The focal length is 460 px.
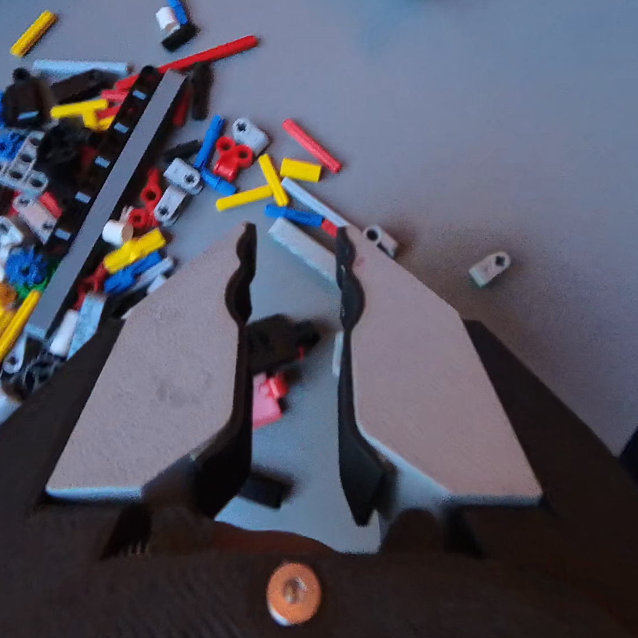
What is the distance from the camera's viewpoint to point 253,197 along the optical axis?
185 mm

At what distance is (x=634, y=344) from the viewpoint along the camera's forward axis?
7.79 inches

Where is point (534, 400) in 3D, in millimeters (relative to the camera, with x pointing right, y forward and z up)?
(36, 81, -13)

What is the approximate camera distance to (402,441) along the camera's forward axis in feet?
0.240

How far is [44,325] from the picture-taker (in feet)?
0.548

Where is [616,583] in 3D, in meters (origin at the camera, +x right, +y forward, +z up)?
(0.035, 0.060, -0.030)

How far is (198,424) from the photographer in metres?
0.074

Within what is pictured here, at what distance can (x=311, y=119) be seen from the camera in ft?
0.630

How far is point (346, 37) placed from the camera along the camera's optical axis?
0.195 m

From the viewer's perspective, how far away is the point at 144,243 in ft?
0.581

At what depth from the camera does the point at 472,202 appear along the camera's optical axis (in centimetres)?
19.6
